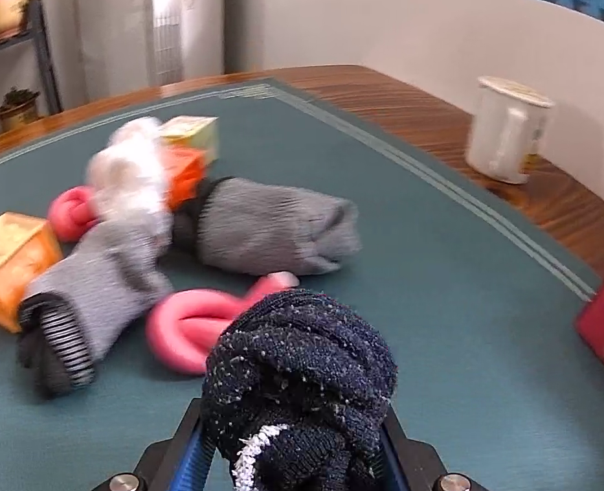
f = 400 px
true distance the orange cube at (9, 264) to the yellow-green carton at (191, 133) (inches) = 7.7
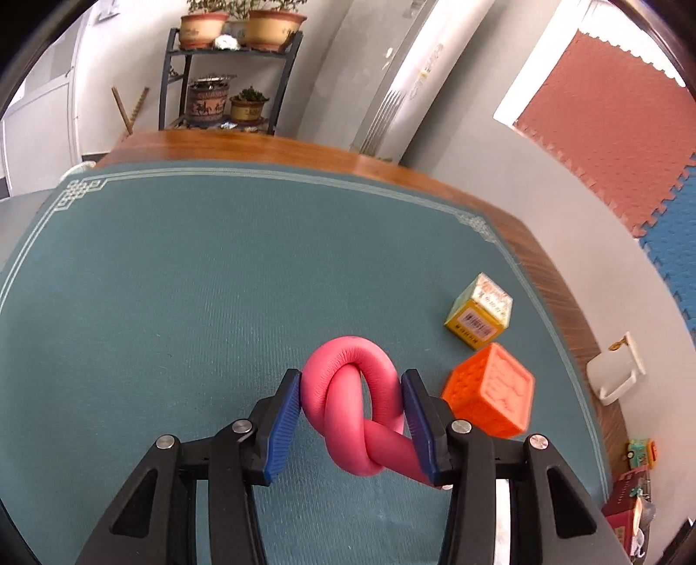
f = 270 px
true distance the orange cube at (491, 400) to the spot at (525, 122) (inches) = 37.4
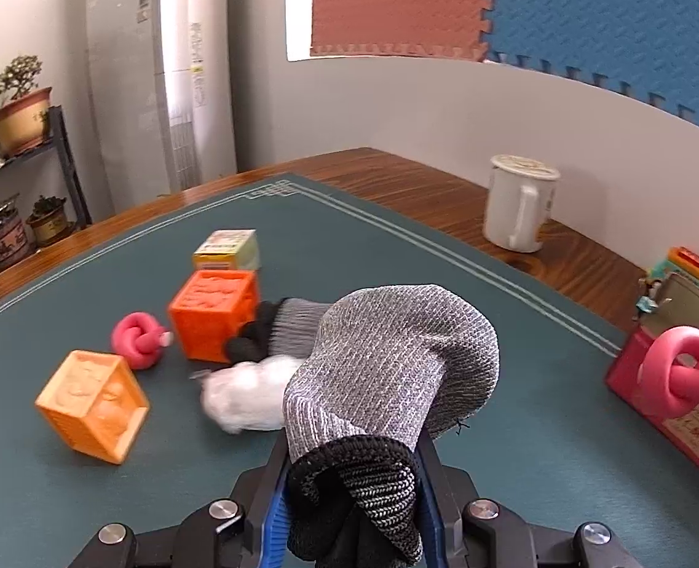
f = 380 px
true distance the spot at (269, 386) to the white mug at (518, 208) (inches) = 13.1
